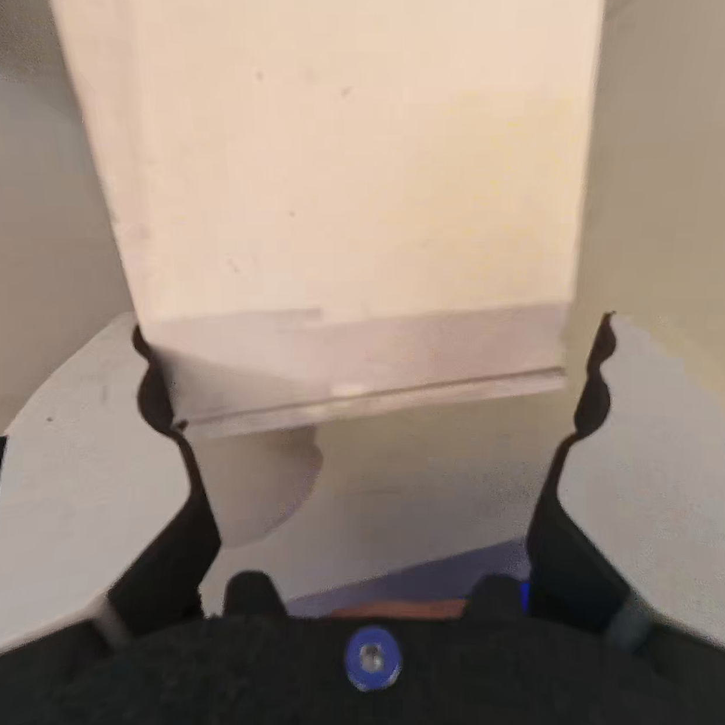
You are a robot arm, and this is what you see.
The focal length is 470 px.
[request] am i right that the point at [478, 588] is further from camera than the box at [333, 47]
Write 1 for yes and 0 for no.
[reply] 0
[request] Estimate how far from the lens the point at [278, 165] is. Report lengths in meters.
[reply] Its depth is about 0.095 m.
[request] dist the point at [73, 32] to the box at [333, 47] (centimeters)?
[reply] I get 4.6 cm.
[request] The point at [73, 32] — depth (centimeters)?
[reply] It's roughly 8.1 cm from the lens.
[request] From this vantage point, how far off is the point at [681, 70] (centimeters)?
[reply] Looks like 14.9 cm.
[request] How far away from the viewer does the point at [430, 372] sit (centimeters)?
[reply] Close to 12.1 cm.
